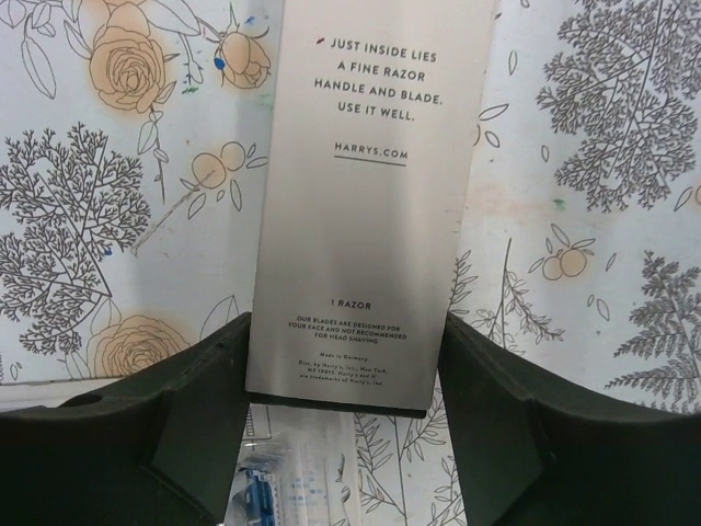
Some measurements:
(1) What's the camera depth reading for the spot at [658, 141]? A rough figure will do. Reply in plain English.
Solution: Approximately 15 cm.
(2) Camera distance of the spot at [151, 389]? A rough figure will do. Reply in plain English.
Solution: 8 cm.
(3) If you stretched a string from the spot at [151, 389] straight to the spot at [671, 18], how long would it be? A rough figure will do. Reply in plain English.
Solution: Somewhere around 19 cm.
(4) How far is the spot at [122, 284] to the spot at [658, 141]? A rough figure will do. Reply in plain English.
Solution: Estimated: 20 cm.
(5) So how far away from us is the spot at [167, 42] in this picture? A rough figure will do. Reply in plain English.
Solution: Depth: 14 cm.
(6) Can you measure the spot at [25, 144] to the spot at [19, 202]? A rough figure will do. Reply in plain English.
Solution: About 2 cm, straight-line.
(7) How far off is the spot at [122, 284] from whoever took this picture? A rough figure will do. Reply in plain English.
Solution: Estimated at 16 cm.
